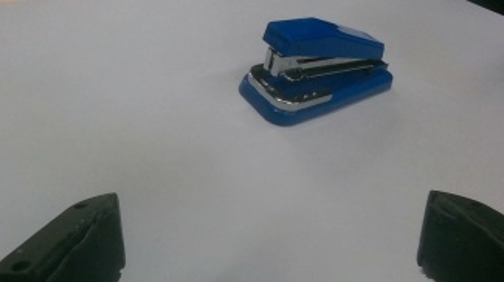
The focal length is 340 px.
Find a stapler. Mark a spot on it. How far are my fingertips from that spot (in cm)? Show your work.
Where the fingertips would meet: pixel (266, 208), depth ≈ 11.4 cm
Stapler: pixel (323, 72), depth ≈ 24.7 cm
Ahead = object depth − fingertip depth = 24.7 − 11.4 = 13.3 cm
Right of the fingertips ≈ 5.3 cm
Down from the fingertips ≈ -9.1 cm
Distance = √(ahead² + right² + down²) = √(13.3² + 5.3² + (-9.1)²) = 17.0 cm
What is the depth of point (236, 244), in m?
0.170
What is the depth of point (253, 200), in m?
0.191
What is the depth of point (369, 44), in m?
0.256
